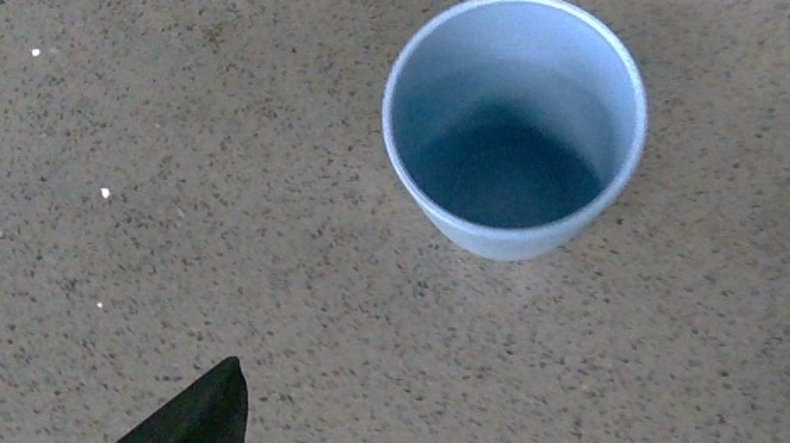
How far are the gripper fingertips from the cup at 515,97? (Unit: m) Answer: 0.178
